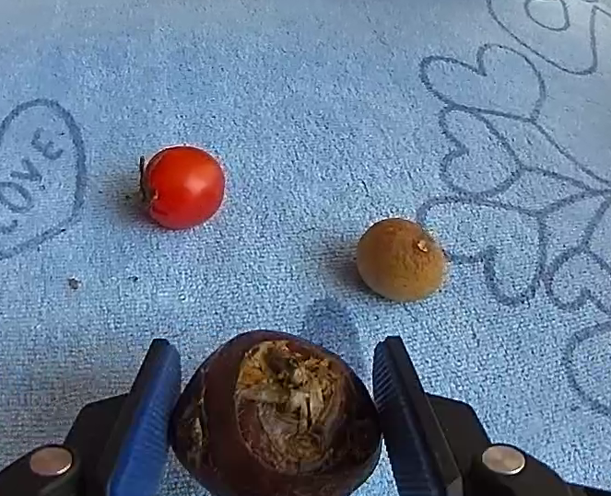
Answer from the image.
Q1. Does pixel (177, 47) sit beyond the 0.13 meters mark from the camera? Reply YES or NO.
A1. YES

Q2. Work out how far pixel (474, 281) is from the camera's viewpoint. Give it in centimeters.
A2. About 18.7 centimeters.

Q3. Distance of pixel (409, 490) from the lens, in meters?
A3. About 0.090 meters from the camera.

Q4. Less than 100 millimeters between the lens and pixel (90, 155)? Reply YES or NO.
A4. NO

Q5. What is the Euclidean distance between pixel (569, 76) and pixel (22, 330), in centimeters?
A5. That's roughly 29.1 centimeters.

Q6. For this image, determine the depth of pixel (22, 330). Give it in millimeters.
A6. It's roughly 152 millimeters from the lens.

